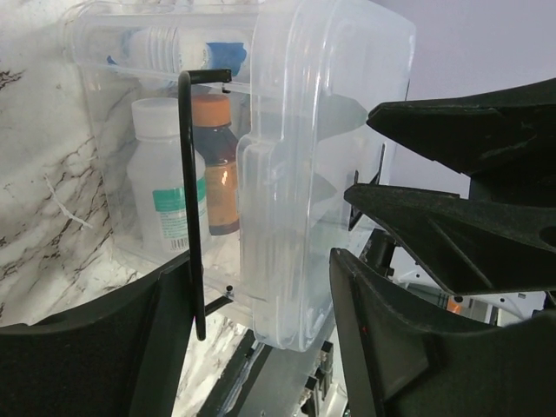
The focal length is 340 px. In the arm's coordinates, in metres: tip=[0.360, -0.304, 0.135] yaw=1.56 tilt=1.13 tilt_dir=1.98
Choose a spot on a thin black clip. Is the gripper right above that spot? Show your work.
Thin black clip: at (188, 78)
Spot straight below the gripper: (88, 202)
Offset right in the image ≈ -0.010 m, after correcting for the viewing angle (in raw pixels, the point is right of the landing spot)
Offset up in the image ≈ 0.073 m
Image right, in the arm's axes = (cos(yaw), sin(yaw)) = (cos(1.56), sin(1.56)) = (0.011, 1.000)
Image up, in the arm's axes = (-sin(yaw), cos(yaw)) = (-1.000, 0.011)
Move = offset right × image right + offset up × image up = -0.010 × (0.011, 1.000) + 0.073 × (-1.000, 0.011) = (-0.073, -0.009) m
New position = tip + move = (0.360, -0.304) + (-0.073, -0.009) = (0.287, -0.313) m
Length of the move = √((-0.073)² + (-0.009)²) = 0.074 m
Lined up (within 0.02 m)? 0.074 ≥ 0.02, so no
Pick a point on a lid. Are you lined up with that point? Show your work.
Lid: at (155, 115)
Spot straight below the gripper: (88, 202)
Offset right in the image ≈ 0.031 m
Offset up in the image ≈ 0.046 m
Image right, in the arm's axes = (cos(yaw), sin(yaw)) = (cos(1.56), sin(1.56)) = (0.011, 1.000)
Image up, in the arm's axes = (-sin(yaw), cos(yaw)) = (-1.000, 0.011)
Move = offset right × image right + offset up × image up = 0.031 × (0.011, 1.000) + 0.046 × (-1.000, 0.011) = (-0.046, 0.032) m
New position = tip + move = (0.360, -0.304) + (-0.046, 0.032) = (0.314, -0.272) m
Length of the move = √((-0.046)² + 0.032²) = 0.056 m
Lined up (within 0.02 m)? 0.056 ≥ 0.02, so no
